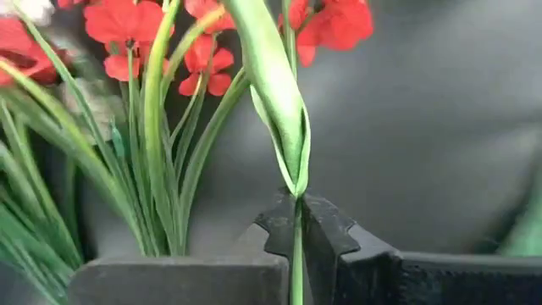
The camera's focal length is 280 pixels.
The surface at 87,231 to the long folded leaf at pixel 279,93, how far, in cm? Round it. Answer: 15 cm
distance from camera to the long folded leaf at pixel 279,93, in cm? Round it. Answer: 10 cm
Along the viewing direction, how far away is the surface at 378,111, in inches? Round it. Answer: 9 in
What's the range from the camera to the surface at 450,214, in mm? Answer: 240 mm
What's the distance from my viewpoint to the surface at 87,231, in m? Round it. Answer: 0.16 m
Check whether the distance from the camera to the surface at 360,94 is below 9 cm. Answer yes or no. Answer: no
